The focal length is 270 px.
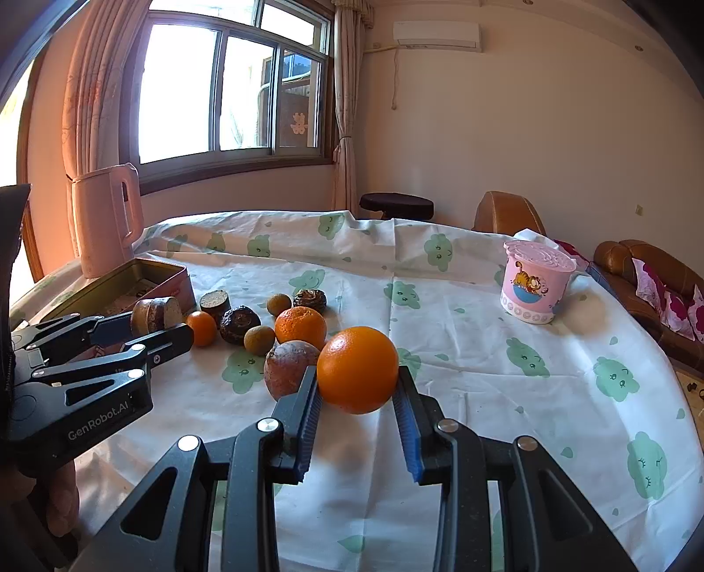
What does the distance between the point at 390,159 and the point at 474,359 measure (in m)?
2.475

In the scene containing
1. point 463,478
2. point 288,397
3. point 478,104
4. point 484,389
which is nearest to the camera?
point 463,478

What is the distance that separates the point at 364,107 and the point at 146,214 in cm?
215.5

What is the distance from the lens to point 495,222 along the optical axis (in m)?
1.105

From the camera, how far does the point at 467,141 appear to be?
189.1 cm

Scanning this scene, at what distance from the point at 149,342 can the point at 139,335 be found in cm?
2.9

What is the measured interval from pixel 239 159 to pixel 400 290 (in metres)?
1.587

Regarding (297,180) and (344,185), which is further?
(344,185)

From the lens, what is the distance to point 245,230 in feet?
1.404

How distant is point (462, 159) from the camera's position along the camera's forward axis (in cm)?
198.6

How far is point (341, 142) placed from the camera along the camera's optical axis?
81.28 inches

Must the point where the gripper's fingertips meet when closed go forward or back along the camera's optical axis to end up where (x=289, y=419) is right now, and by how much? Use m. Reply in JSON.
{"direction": "back", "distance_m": 0.048}

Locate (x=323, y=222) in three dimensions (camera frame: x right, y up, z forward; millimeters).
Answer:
(-52, 133, 429)

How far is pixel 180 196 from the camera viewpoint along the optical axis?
3.592 feet

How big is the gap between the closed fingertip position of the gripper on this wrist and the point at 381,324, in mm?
147

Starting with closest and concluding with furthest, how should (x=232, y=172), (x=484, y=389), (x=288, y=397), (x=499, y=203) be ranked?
(x=288, y=397) < (x=484, y=389) < (x=499, y=203) < (x=232, y=172)

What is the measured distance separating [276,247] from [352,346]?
0.348 metres

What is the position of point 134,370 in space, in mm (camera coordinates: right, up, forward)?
(-96, -29, 85)

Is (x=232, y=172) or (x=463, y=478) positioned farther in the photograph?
(x=232, y=172)

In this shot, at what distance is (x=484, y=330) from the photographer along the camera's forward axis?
0.276m

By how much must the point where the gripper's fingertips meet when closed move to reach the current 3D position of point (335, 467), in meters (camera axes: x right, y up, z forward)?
(-0.013, -0.064, 0.014)

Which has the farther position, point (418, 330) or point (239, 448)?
point (418, 330)

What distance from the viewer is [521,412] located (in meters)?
0.177

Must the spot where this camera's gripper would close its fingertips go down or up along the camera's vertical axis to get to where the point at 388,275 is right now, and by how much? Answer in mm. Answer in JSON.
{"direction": "up", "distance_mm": 76}

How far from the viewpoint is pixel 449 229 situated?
41.2 cm

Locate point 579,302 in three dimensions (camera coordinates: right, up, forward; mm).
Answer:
(308, 1, 277)

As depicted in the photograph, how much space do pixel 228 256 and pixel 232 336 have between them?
0.224m
